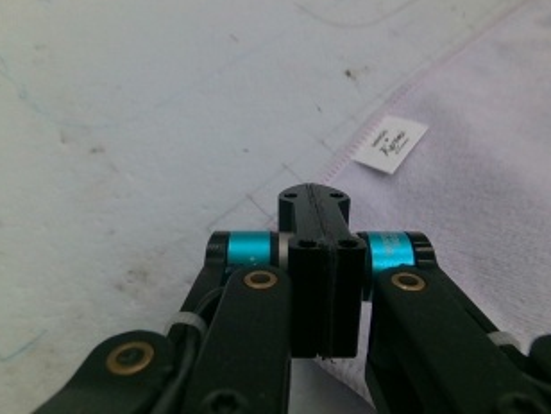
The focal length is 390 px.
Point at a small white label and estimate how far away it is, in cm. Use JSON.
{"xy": [392, 144], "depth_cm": 16.2}
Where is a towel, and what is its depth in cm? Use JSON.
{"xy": [539, 163], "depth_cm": 16.4}
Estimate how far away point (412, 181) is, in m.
0.15
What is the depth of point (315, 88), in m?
0.17
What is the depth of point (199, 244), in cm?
13.3
